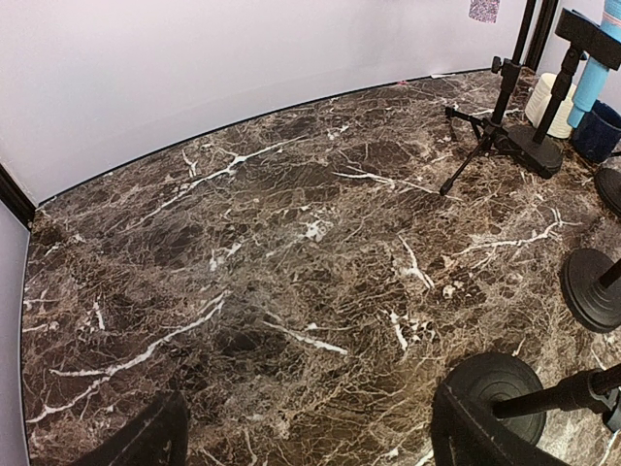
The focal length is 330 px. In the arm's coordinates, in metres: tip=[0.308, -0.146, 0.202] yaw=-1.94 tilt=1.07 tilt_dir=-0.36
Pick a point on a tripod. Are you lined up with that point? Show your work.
Tripod: pixel (490, 141)
Spot straight below the gripper: (317, 437)
Gap right in the picture: about 0.253 m
Gap up in the picture: about 0.328 m
Picture right, in the arm's axes = (cos(yaw), sin(yaw)) = (cos(-1.94), sin(-1.94)) = (-0.361, -0.933)
Picture up, in the arm's axes = (-sin(yaw), cos(yaw)) = (0.933, -0.361)
Move = gap right * picture right + gap up * picture up = 0.253 * (-0.361, -0.933) + 0.328 * (0.933, -0.361) = (0.215, -0.354) m
Target = tip + move = (0.308, -0.146) + (0.215, -0.354) = (0.523, -0.500) m
Length of the move = sqrt(0.215^2 + (-0.354)^2) = 0.414 m
Lined up (within 0.02 m)? 0.414 >= 0.02, so no
